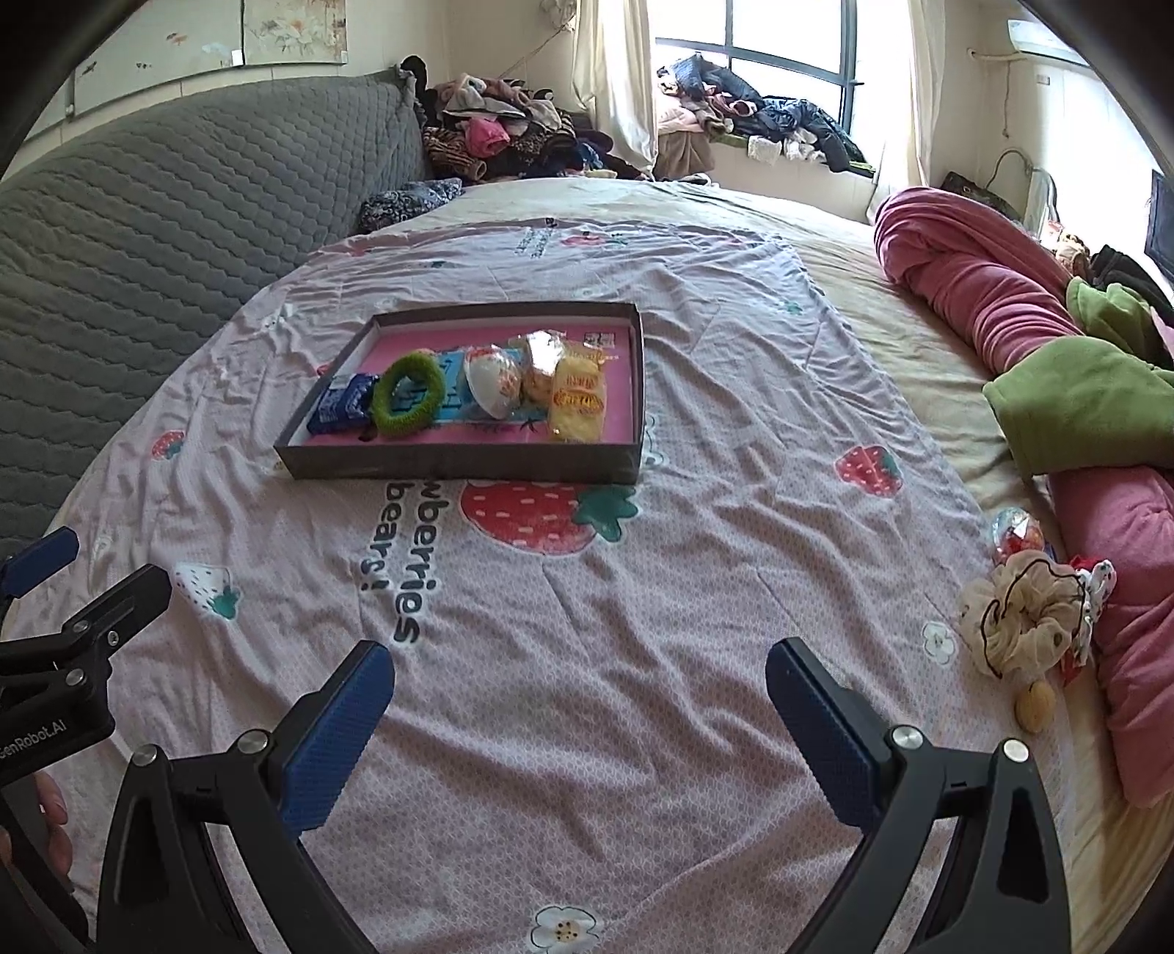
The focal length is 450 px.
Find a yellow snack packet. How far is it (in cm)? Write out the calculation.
Location: (580, 389)
Endpoints: (551, 390), (605, 397)
Size in pixels = √((605 − 551)² + (397 − 390)²) = 54 px
Physical size ≈ 3.7 cm
Depth = focal length × physical size ÷ size in pixels = 450 × 3.7 ÷ 54 = 30.8 cm
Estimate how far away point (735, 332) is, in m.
0.413
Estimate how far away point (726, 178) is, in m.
1.854
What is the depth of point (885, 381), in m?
0.376
